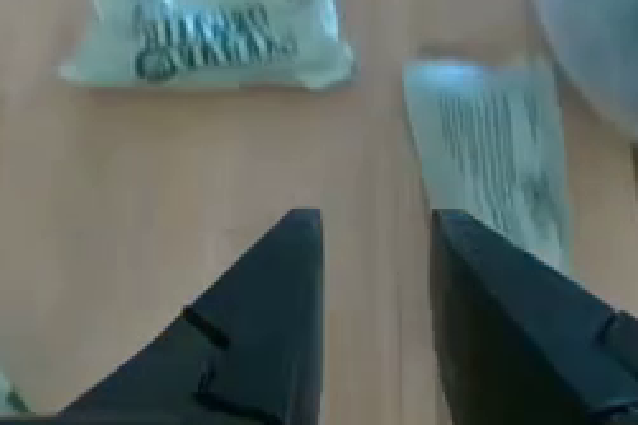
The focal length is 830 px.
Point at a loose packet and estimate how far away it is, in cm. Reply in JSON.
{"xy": [486, 156], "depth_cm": 16.5}
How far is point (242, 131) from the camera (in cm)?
17.0
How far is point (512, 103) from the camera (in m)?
0.170
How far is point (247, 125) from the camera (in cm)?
17.1
